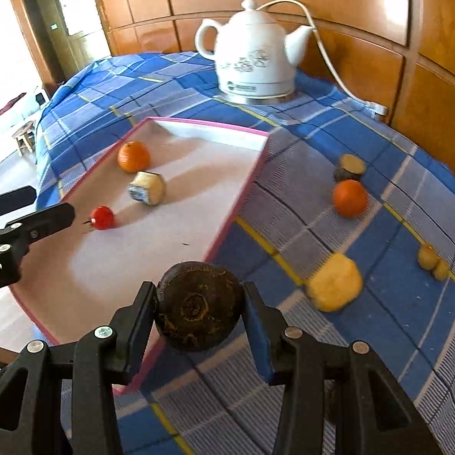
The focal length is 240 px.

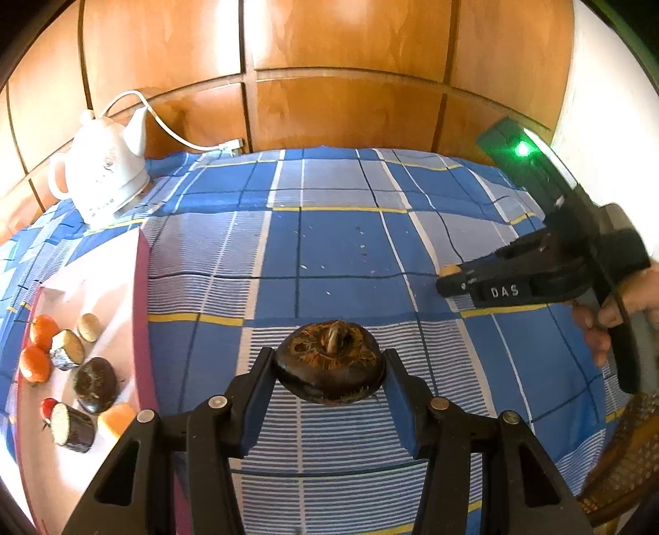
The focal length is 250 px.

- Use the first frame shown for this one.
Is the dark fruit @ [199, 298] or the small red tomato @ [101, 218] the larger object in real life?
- The dark fruit
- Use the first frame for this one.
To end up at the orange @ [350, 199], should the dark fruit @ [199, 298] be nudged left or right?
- Right
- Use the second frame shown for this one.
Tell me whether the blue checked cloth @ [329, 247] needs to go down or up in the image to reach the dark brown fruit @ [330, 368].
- Down
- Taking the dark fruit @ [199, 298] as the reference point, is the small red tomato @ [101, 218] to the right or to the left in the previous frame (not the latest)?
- Left
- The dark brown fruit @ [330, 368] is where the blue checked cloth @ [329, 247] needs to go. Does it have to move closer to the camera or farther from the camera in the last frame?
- Closer
